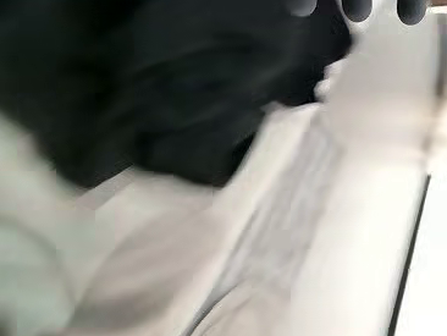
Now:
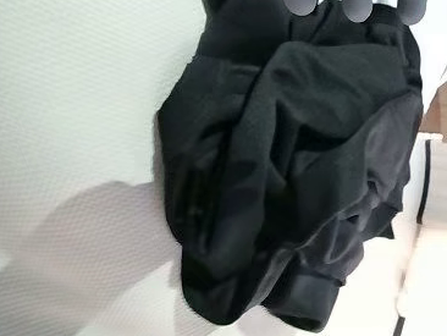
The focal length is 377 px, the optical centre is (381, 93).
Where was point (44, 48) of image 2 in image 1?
out of view
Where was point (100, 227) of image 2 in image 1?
out of view
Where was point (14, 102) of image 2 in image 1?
out of view
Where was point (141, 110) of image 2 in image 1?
out of view
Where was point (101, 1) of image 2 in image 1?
out of view
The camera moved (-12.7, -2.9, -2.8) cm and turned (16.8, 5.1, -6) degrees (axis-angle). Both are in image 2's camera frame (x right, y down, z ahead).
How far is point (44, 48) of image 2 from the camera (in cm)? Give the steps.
Match in image 1: out of view, so can't triangulate
Estimated depth ~ 18.8 cm
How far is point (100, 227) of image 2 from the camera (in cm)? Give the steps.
Match in image 1: out of view, so can't triangulate
Estimated depth ~ 22.7 cm
